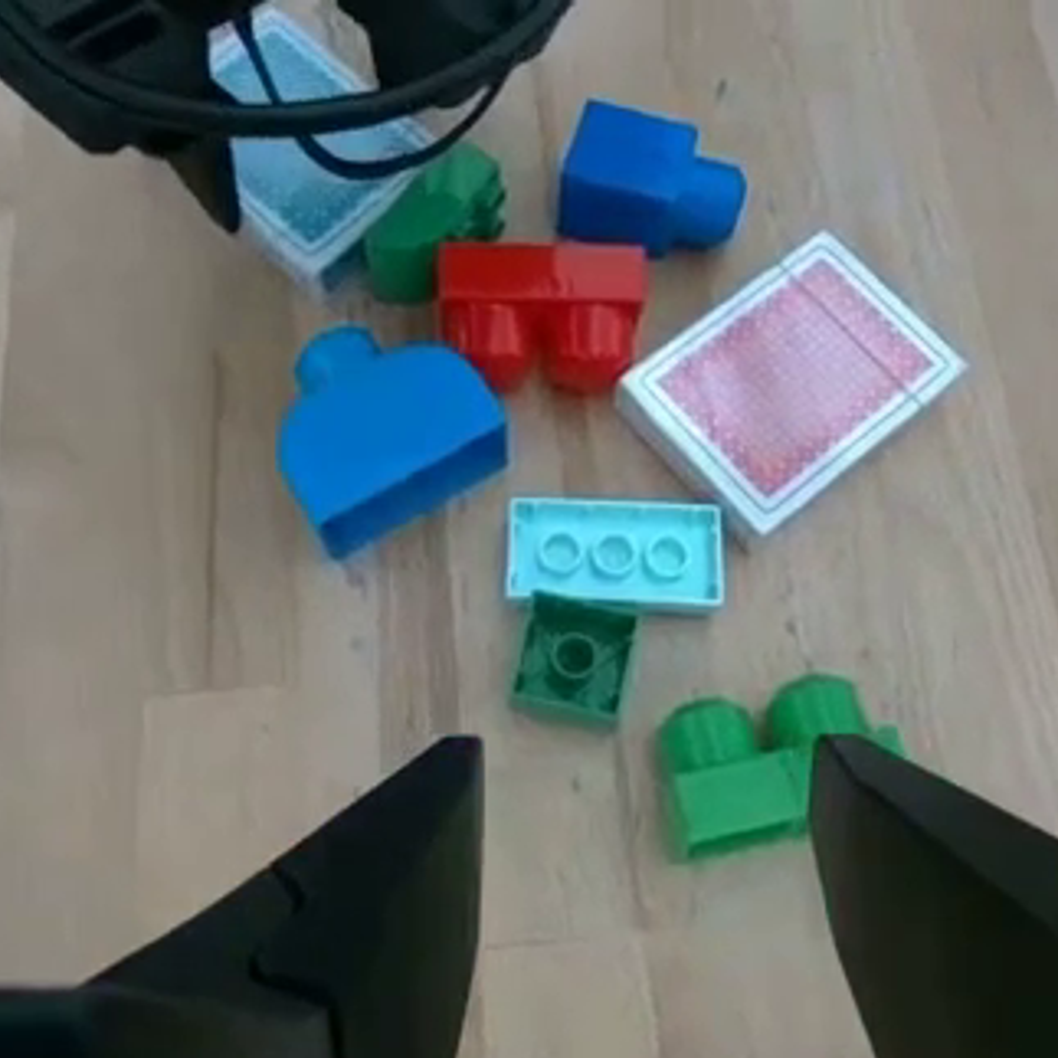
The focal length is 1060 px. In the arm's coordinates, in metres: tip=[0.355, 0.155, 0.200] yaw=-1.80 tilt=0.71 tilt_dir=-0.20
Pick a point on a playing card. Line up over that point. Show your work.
Playing card: pixel (810, 365)
Where the gripper would land: (594, 905)
Offset right in the image ≈ 0.068 m
Offset up in the image ≈ 0.161 m
Image right, in the arm's axes = (cos(yaw), sin(yaw)) = (cos(-1.80), sin(-1.80)) = (-0.227, -0.974)
Image up, in the arm's axes = (-sin(yaw), cos(yaw)) = (0.974, -0.227)
Move = offset right × image right + offset up × image up = 0.068 × (-0.227, -0.974) + 0.161 × (0.974, -0.227) = (0.141, -0.103) m
Goal = tip + move = (0.355, 0.155) + (0.141, -0.103) = (0.496, 0.052) m
Distance to move = √(0.141² + (-0.103)²) = 0.175 m
Lined up before moving (within 0.02 m)? 0.175 ≥ 0.02, so no
